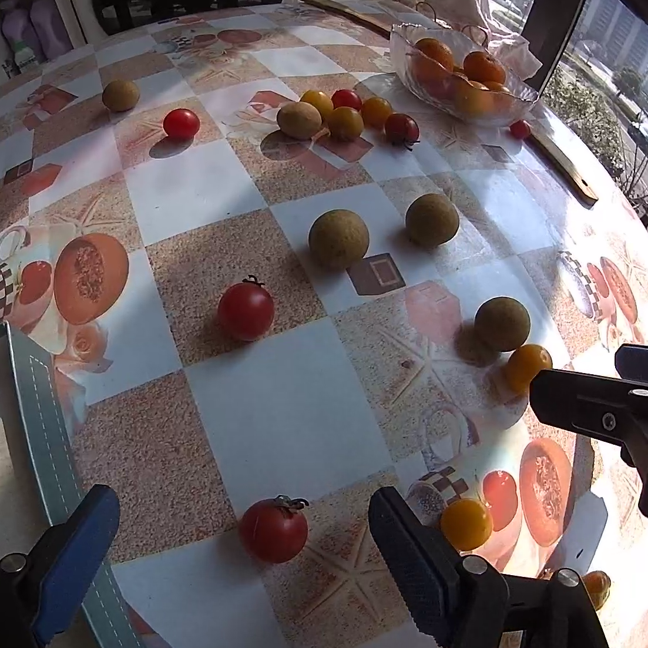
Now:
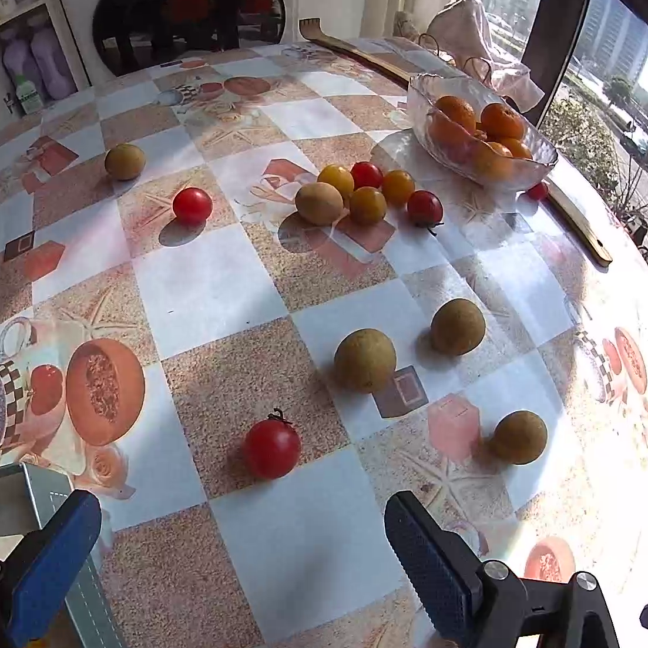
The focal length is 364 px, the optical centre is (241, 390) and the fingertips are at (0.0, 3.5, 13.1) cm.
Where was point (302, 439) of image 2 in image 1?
[278, 309]
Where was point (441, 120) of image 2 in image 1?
[419, 57]
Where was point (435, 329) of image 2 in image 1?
[409, 222]
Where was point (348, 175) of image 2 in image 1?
[328, 100]
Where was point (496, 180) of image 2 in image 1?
[474, 113]
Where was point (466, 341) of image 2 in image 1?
[440, 231]
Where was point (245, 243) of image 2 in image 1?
[230, 153]
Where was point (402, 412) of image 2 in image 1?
[379, 292]
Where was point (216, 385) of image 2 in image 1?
[196, 264]
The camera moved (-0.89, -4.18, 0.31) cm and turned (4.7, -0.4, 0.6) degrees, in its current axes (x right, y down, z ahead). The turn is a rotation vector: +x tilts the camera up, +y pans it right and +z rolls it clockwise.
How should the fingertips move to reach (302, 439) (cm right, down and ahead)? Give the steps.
In image 1: (278, 309)
Lens distortion: small
Without the rotation = (278, 309) rotated by (-4.7, 0.4, -0.6) degrees = (279, 339)
Parallax in y = 339 - 439 = -100 px
Pixels from centre = 339 - 390 = -51 px
Depth = (focal length * move down - pixels from centre * move ahead) / parallax = (364 * (-4.18) - (-51) * 0.31) / (-100) = (-1521.52 - (-15.81)) / (-100) = -1505.71 / (-100) = 15.1 cm
Right of the camera = (x - centre x) * depth / focal length = (302 - 241) * 15.1 / 364 = 2.5 cm
Down from the camera = (y - centre y) * depth / focal length = (439 - 390) * 15.1 / 364 = 2.0 cm
From the fingertips = (right, down, depth) - fingertips = (2.5, 2.0, 15.1) - (0.0, 3.5, 13.1) = (2.5, -1.5, 2.0) cm
If I closed now, would that point be between the fingertips? no
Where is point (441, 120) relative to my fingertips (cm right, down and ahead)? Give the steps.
In image 1: (419, 57)
Lens distortion: too large to triangulate
Depth by eye: about 15.8 cm
Right of the camera: about 12.8 cm
Down from the camera: about -17.4 cm
From the fingertips = (right, down, depth) - fingertips = (12.8, -17.4, 15.8) - (0.0, 3.5, 13.1) = (12.8, -20.9, 2.7) cm
If I closed now, would that point be between the fingertips? no
